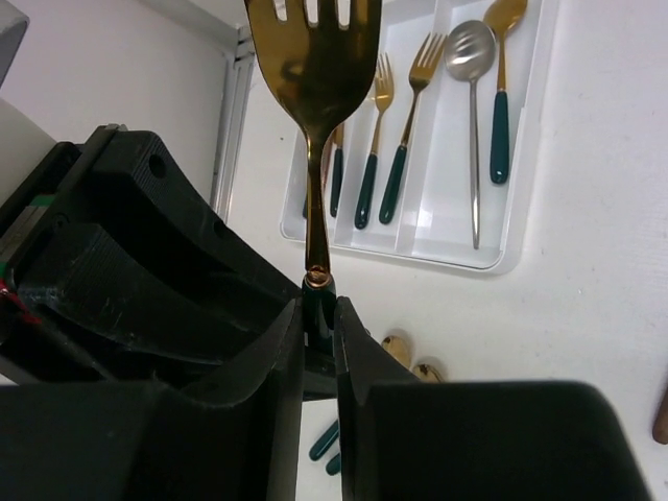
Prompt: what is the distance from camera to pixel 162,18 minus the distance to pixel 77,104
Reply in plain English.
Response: Pixel 162,18 sits 9.3 cm further back.

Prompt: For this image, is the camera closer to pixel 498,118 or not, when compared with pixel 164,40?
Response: Yes

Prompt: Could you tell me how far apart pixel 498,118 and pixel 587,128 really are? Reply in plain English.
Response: Close to 7.1 cm.

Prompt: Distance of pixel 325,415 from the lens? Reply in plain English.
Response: The camera is 47.5 cm from pixel 325,415.

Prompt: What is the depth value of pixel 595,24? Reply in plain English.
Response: Depth: 33.5 cm.

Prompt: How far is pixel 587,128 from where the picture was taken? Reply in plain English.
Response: Around 33.1 cm.

